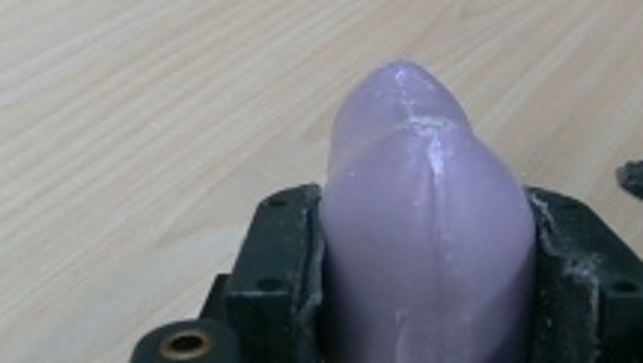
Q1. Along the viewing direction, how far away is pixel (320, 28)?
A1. Estimated at 0.366 meters.

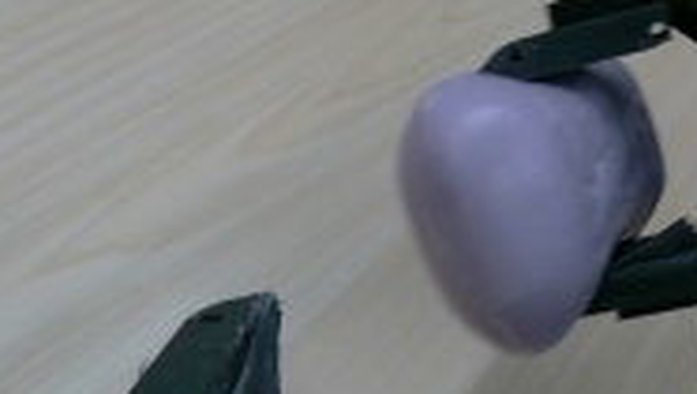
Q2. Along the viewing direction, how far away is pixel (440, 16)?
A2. Estimated at 0.413 meters.

